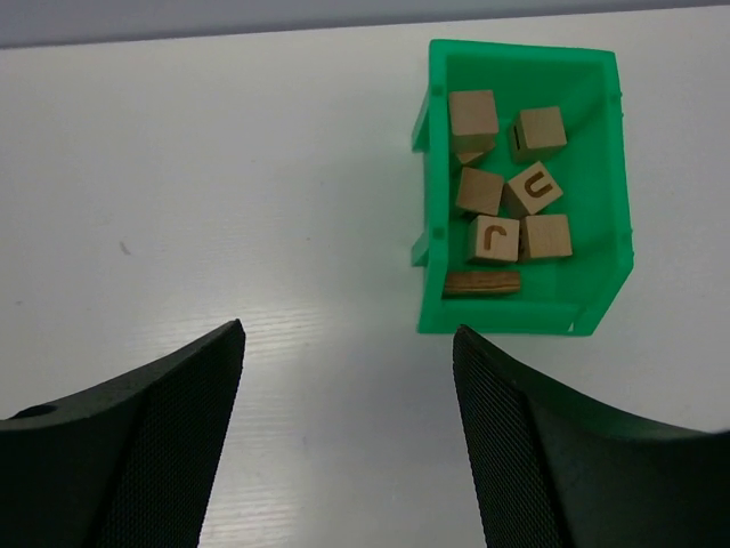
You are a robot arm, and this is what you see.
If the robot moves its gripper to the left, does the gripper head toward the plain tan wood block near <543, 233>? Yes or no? no
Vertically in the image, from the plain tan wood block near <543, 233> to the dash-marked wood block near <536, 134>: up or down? up
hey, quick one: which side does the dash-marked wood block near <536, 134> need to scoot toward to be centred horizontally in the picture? left
